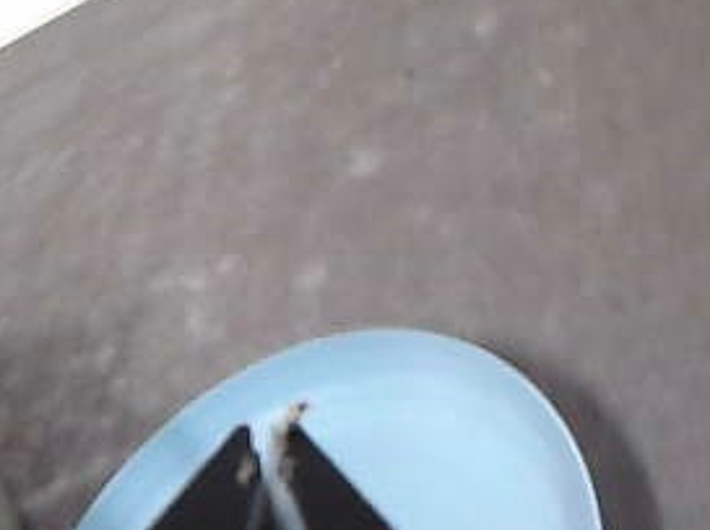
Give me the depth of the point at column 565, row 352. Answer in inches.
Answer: The distance between the lens and the point at column 565, row 352 is 15.1 in.
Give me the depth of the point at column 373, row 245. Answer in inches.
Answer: The distance between the lens and the point at column 373, row 245 is 18.6 in.
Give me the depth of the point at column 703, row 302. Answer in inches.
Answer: The distance between the lens and the point at column 703, row 302 is 14.5 in.
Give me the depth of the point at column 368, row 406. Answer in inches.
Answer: The distance between the lens and the point at column 368, row 406 is 15.8 in.
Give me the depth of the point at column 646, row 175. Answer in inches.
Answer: The distance between the lens and the point at column 646, row 175 is 16.4 in.
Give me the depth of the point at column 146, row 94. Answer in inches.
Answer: The distance between the lens and the point at column 146, row 94 is 26.7 in.
